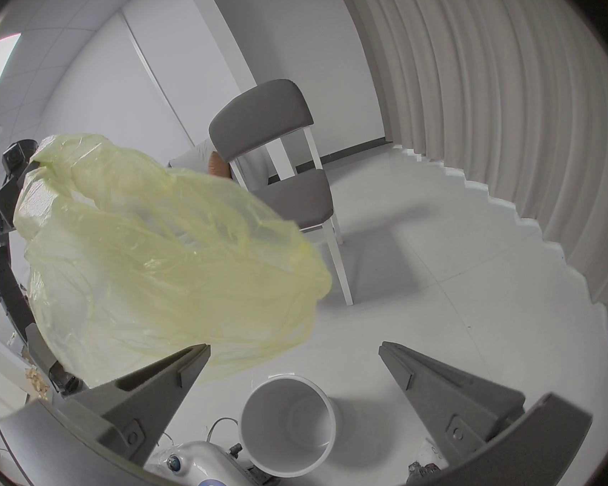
Say which is more distant from the camera: point (381, 313) or point (154, 111). I think point (154, 111).
Checking: how far is point (358, 263) from my camera right now? A rough figure will do. Depth: 85 cm.
Checking: how far is point (235, 129) from my camera right now? A rough figure will do. Around 62 cm.
Find the distance between point (345, 217) and the camera. A rough figure will do. 115 cm or so.
How far does point (430, 331) lie from the point of view of this shot? A rough figure will do. Depth: 51 cm.
depth of point (344, 140)
A rough figure will do. About 192 cm from the camera.
